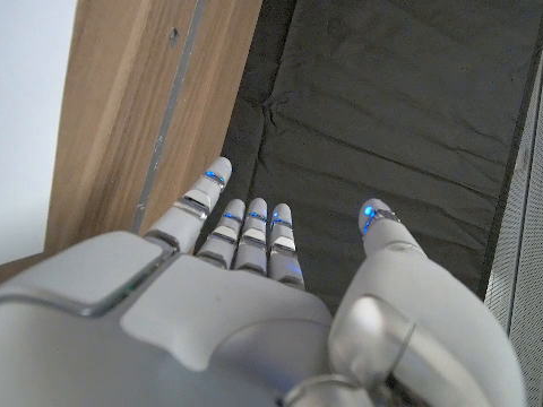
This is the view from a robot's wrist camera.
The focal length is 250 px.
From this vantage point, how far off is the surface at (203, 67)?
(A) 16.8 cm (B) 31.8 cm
B
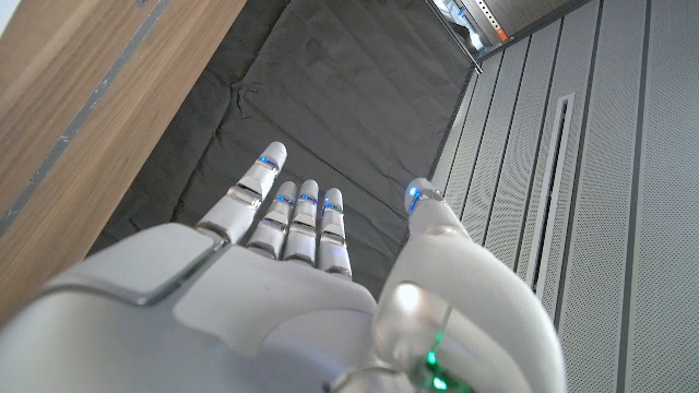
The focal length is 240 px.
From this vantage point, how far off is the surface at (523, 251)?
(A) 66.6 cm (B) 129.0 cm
B
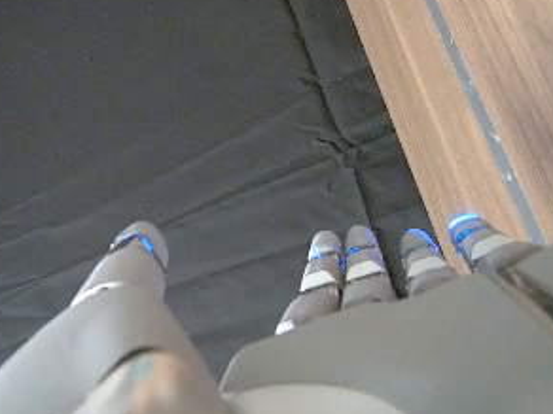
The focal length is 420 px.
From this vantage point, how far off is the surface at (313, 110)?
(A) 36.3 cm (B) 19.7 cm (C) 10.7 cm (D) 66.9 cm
D
